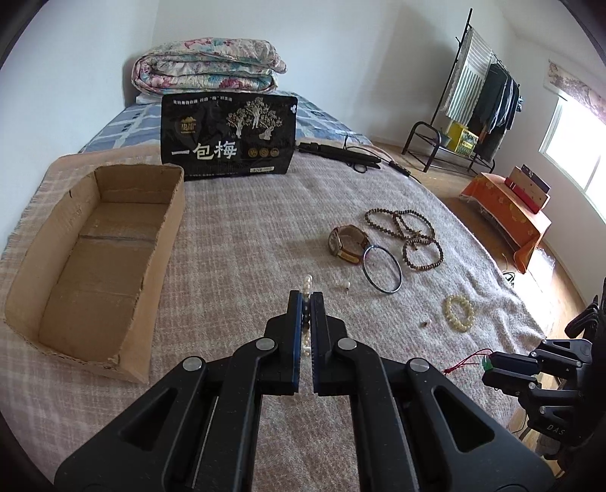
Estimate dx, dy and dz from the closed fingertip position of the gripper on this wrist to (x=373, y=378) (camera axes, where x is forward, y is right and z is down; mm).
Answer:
(-69, 22, 9)

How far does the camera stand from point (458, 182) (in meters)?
1.834

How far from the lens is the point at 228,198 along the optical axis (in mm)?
339

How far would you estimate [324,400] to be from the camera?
6.63 inches

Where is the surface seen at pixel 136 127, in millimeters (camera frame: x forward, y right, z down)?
(546, -537, -359)

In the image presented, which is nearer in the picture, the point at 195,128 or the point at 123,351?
the point at 123,351

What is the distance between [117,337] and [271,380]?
188mm

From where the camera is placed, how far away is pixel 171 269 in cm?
22.8

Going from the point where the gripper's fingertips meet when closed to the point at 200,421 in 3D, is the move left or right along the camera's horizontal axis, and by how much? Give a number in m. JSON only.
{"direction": "left", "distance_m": 0.031}

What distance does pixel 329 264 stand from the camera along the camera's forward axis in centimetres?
28.9

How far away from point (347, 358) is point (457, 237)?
0.464 m

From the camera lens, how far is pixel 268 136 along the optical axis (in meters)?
0.375

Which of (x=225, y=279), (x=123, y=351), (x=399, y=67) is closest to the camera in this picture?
(x=123, y=351)

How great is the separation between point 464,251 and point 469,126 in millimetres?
2308

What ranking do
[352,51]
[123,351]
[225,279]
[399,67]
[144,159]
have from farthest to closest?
[399,67] > [352,51] > [144,159] > [225,279] > [123,351]

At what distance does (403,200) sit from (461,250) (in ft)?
0.544

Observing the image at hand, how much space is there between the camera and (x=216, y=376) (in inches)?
2.55

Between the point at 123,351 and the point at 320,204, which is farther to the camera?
the point at 320,204

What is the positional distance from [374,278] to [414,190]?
0.344 metres

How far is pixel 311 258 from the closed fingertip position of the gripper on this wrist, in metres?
0.159

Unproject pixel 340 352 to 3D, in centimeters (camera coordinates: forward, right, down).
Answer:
(7.6, 1.3, 4.1)

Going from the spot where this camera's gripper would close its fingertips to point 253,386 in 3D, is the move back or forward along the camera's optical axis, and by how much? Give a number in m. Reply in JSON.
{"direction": "back", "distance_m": 0.073}

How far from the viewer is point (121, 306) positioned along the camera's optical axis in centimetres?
17.3

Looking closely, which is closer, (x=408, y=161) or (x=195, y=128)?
(x=195, y=128)

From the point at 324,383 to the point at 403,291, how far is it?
0.808ft

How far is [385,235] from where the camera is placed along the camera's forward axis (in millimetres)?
360

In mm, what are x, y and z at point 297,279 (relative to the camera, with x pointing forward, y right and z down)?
(259, -7, 46)
